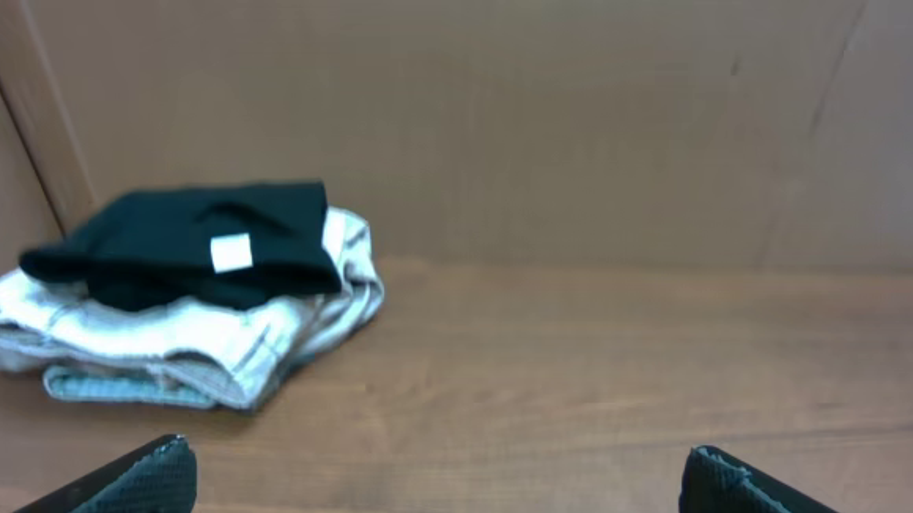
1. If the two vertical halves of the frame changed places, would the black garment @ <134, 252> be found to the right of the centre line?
Yes
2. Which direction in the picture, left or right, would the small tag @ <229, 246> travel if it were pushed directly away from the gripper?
Left
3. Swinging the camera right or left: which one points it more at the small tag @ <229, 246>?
Left
